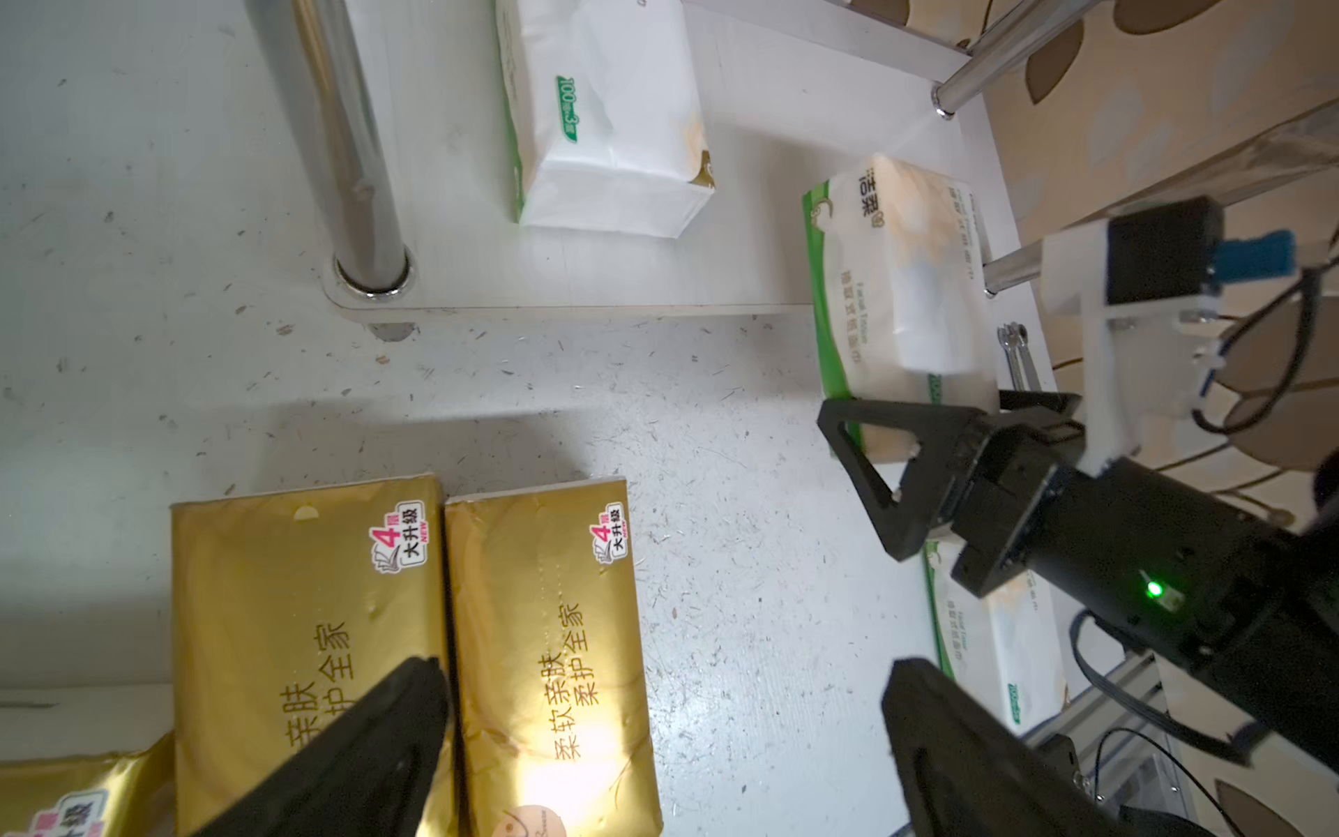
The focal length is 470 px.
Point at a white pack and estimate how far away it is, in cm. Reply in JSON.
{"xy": [899, 289], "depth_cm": 20.8}
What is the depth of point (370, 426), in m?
0.249
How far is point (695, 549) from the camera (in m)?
0.319
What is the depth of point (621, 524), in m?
0.226
